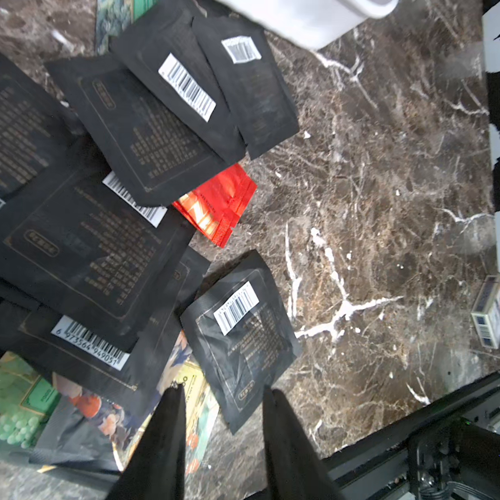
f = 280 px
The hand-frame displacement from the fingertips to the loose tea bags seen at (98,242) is 2.6 inches left, 1.1 inches up and 2.3 inches forward.
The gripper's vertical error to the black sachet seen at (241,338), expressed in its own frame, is 2.0 inches down.
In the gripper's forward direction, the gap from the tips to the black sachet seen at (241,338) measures 3.1 inches.
